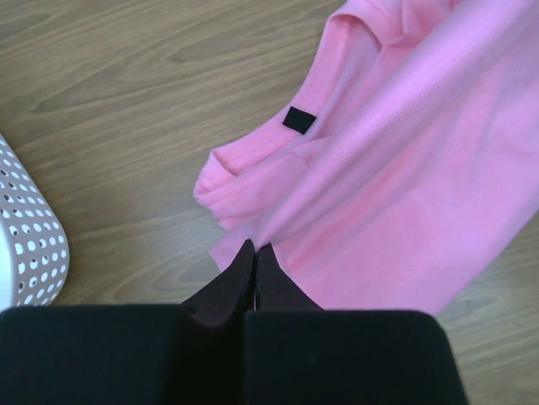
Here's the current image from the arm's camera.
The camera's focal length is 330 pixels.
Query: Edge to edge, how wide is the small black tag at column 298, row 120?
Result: 2.0 cm.
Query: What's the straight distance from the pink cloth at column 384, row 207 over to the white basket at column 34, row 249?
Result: 22.5 cm.
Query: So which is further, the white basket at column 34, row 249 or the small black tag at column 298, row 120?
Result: The small black tag.
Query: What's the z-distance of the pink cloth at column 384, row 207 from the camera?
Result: 21.7 cm.
